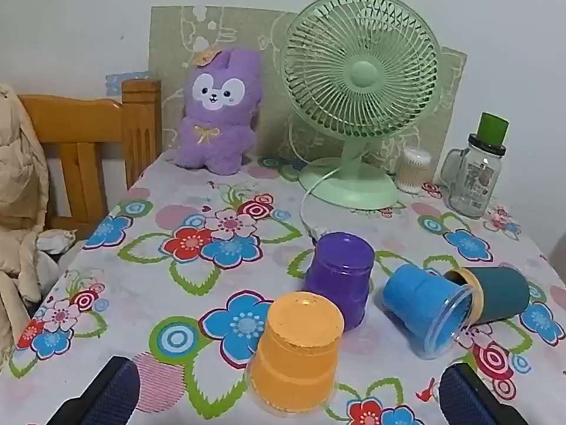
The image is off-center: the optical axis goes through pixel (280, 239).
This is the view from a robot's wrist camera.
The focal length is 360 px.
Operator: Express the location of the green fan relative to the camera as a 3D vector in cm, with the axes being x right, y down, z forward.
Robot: (9.0, -24.6, 39.1)
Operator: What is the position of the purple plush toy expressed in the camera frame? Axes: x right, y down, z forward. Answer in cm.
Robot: (-10.0, -27.2, 54.6)
